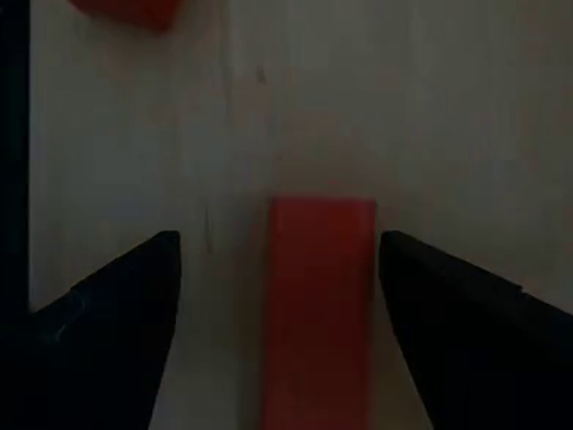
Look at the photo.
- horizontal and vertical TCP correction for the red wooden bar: Right 0.7 cm, down 0.4 cm.
